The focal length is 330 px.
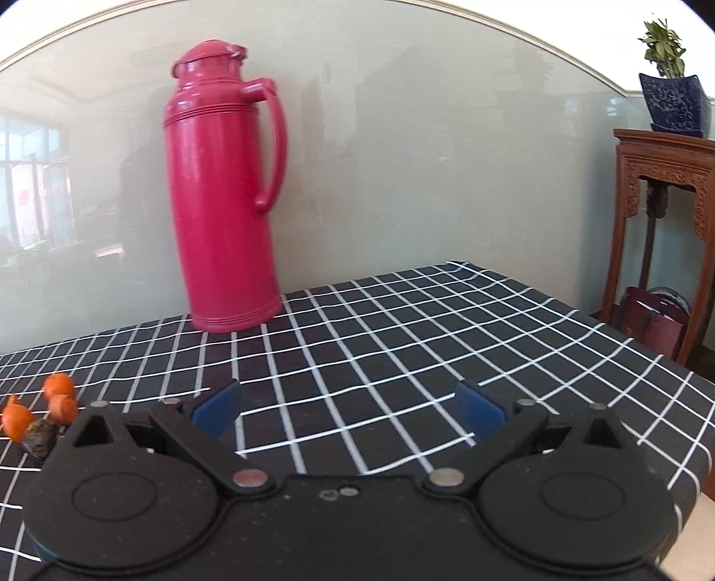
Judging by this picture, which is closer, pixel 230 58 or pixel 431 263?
pixel 230 58

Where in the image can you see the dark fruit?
[43, 436]

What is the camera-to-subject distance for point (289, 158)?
18.64 inches

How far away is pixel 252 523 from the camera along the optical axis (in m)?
0.044

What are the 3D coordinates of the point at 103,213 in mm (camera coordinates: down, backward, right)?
(-141, -398, -385)

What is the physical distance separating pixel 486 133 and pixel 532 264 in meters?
0.334

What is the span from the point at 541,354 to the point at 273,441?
26.5 cm

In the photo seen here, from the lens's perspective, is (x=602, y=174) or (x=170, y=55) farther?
(x=602, y=174)

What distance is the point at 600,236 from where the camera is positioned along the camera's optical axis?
31.56 inches

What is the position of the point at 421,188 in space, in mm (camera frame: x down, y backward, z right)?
(-208, -563, 127)

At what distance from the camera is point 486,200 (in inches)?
24.29

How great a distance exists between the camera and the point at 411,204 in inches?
22.26

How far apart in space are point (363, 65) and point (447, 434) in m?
0.550

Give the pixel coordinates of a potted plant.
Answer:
(673, 85)

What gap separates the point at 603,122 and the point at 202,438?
1.179 metres

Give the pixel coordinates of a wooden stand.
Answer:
(661, 196)

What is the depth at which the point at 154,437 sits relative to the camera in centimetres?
7.4

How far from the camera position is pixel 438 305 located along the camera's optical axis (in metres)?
0.432

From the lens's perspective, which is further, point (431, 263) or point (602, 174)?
point (602, 174)

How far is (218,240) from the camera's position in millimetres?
372

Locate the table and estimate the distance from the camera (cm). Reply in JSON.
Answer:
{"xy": [447, 339], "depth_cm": 34.9}
